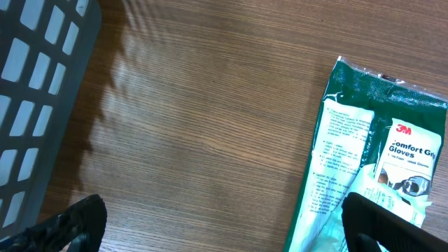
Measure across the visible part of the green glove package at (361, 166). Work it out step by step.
Actual size ≈ 12.8 cm
Edges: (310, 153), (431, 184)
Apparent size = √((431 - 310)² + (184 - 153)²) = 125 px
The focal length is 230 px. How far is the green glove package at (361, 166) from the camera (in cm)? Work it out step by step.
Distance from the camera = focal length · actual size / apparent size = 230 · 12.8 / 125 = 23.6 cm
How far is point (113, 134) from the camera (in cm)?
23.8
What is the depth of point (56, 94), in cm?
19.3
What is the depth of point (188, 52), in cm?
24.7
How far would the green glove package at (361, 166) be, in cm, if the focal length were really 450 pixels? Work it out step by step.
Distance from the camera = focal length · actual size / apparent size = 450 · 12.8 / 125 = 46.1 cm
